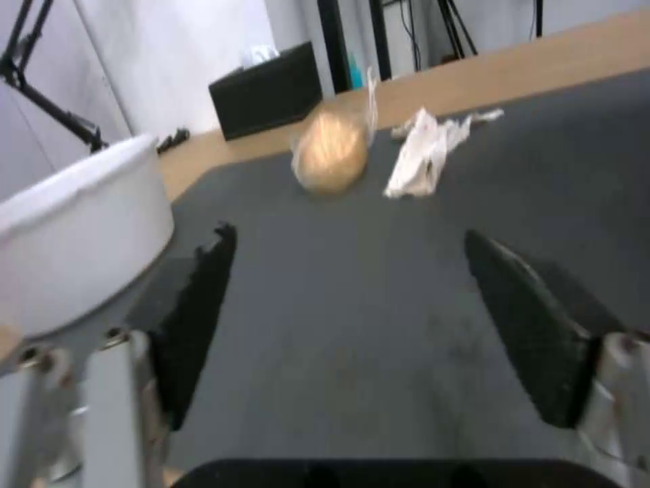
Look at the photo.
Question: What is the distance between the camera and the crumpled tissue at pixel 423,152?
Answer: roughly 338 mm

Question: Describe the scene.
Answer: A gripper with two dark fingers is open over a dark grey mat on a wooden table. A white tub is on the left, and a rounded tan item in clear plastic and a crumpled white piece of material lie towards the back. Behind them are a black box with a tissue sticking out and some black stands or legs.

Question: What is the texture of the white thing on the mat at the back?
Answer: Crumpled and wrinkled

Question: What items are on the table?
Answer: White tub, black tissue box, tan item in clear plastic, crumpled white material, small dark object

